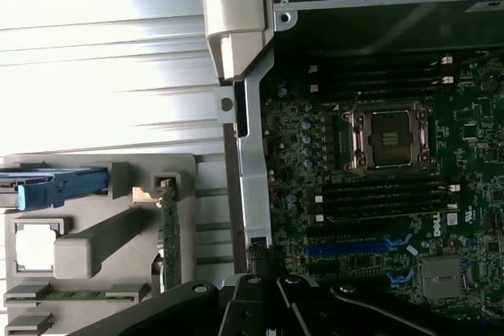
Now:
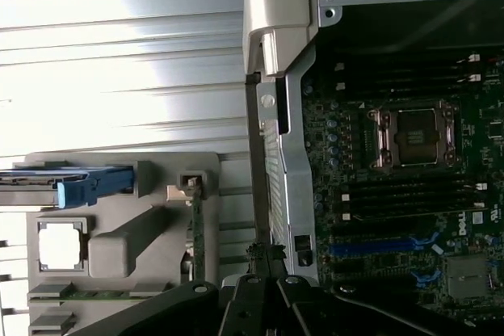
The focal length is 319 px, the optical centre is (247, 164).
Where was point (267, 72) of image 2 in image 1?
[225, 76]
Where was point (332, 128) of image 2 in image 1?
[306, 129]
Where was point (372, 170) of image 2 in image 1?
[347, 171]
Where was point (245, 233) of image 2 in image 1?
[221, 234]
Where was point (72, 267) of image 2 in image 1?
[48, 268]
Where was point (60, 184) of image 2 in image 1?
[20, 187]
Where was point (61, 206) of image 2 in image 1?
[22, 208]
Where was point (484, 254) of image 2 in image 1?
[458, 255]
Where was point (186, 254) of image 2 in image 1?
[158, 255]
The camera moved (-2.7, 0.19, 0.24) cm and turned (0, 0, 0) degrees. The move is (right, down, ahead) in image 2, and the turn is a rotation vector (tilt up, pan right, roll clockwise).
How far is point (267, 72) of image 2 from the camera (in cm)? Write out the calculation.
In image 1: (225, 76)
Lens distortion: small
Without the rotation = (225, 76) rotated by (0, 0, 0) degrees = (225, 76)
Disparity in x = 225 − 267 = -42 px
Pixels from centre = 225 − 247 = -22 px
Depth = (focal length × move right − pixels from centre × move ahead) ÷ disparity = (319 × (-2.7) − (-22) × 0.24) ÷ (-42) = (-861.3 − (-5.28)) ÷ (-42) = -856.02 ÷ (-42) = 20.4 cm
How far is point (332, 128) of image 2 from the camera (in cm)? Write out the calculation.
In image 1: (306, 129)
Lens distortion: small
Without the rotation = (306, 129) rotated by (0, 0, 0) degrees = (306, 129)
Disparity in x = 306 − 332 = -26 px
Pixels from centre = 306 − 247 = 59 px
Depth = (focal length × move right − pixels from centre × move ahead) ÷ disparity = (319 × (-2.7) − 59 × 0.24) ÷ (-26) = (-861.3 − 14.16) ÷ (-26) = -875.46 ÷ (-26) = 33.7 cm
